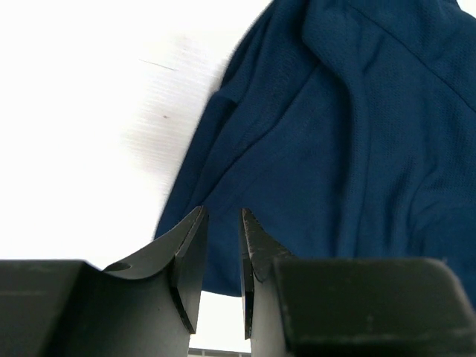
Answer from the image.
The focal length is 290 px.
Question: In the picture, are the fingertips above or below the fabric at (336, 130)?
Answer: Below.

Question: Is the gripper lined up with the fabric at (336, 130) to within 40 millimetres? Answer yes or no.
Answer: No.

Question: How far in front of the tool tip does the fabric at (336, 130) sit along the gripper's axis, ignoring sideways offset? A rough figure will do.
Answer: About 62 millimetres.

